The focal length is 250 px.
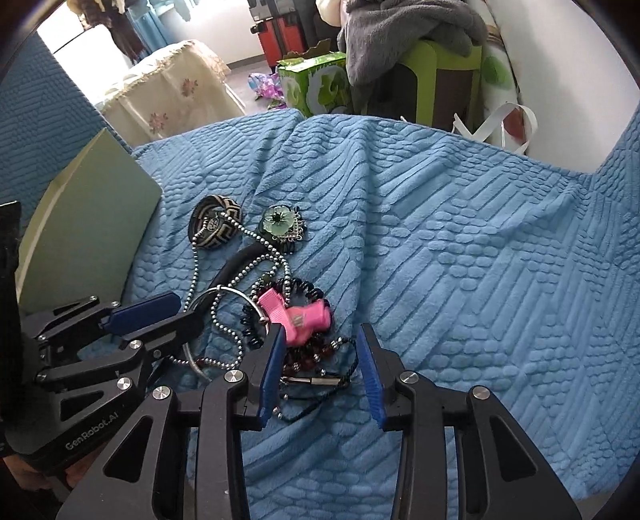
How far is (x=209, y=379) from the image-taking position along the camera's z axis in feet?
0.439

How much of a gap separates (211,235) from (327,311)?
103 millimetres

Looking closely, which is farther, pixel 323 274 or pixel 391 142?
pixel 391 142

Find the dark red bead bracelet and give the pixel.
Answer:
(308,360)

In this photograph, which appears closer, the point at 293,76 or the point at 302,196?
the point at 302,196

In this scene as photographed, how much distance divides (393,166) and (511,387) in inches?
7.37

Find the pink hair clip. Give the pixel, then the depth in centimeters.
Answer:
[300, 316], 13.0 centimeters

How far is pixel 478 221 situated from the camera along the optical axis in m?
0.153

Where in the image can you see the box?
[92,224]

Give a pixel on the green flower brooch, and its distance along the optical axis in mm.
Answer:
(280,224), 162 mm

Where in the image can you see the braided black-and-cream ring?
(216, 228)

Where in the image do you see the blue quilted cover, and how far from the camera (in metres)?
(460, 248), 0.147 metres

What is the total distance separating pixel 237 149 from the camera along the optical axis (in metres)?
0.232

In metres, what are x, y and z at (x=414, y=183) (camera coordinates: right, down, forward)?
(0.074, -0.064, 0.170)

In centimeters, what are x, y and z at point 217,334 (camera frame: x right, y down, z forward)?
(-6.6, 4.4, 14.8)

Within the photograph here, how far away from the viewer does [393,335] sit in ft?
0.436

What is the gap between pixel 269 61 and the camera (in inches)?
42.39

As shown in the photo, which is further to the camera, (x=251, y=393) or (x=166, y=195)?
(x=166, y=195)

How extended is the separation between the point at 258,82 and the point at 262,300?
131.7 centimetres

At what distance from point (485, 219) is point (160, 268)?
27.2 centimetres

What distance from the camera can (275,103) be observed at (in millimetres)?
1000

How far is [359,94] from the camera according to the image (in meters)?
0.500

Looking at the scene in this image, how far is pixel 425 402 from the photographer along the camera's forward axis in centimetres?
6.1
